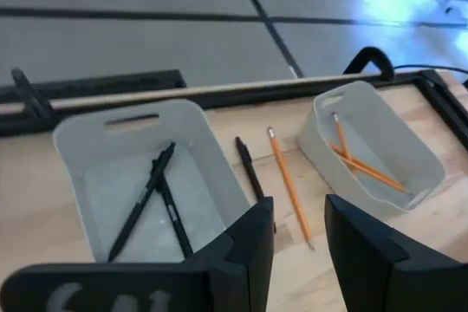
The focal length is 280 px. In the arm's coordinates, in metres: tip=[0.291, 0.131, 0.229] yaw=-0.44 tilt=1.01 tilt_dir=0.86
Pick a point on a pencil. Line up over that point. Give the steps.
Pencil: pixel (289, 187)
Where the gripper would land: (196, 297)
Gap right in the picture ≈ 0.105 m
Gap up in the picture ≈ 0.143 m
Picture right, in the arm's axes = (cos(yaw), sin(yaw)) = (cos(-0.44), sin(-0.44)) = (0.905, -0.426)
Picture up, in the arm's axes = (-sin(yaw), cos(yaw)) = (0.426, 0.905)
Move = gap right × picture right + gap up × picture up = 0.105 × (0.905, -0.426) + 0.143 × (0.426, 0.905) = (0.156, 0.085) m
New position = tip + move = (0.291, 0.131) + (0.156, 0.085) = (0.447, 0.216) m
Length of the move = √(0.156² + 0.085²) = 0.178 m
Lined up already (within 0.02 m)? 0.178 ≥ 0.02, so no
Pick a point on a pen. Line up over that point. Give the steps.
Pen: pixel (249, 166)
Where the gripper would land: (196, 297)
Gap right in the picture ≈ 0.045 m
Gap up in the picture ≈ 0.163 m
Picture right, in the arm's axes = (cos(yaw), sin(yaw)) = (cos(-0.44), sin(-0.44)) = (0.905, -0.426)
Picture up, in the arm's axes = (-sin(yaw), cos(yaw)) = (0.426, 0.905)
Move = gap right × picture right + gap up × picture up = 0.045 × (0.905, -0.426) + 0.163 × (0.426, 0.905) = (0.110, 0.128) m
New position = tip + move = (0.291, 0.131) + (0.110, 0.128) = (0.401, 0.259) m
Length of the move = √(0.110² + 0.128²) = 0.169 m
Lined up already (within 0.02 m)? 0.169 ≥ 0.02, so no
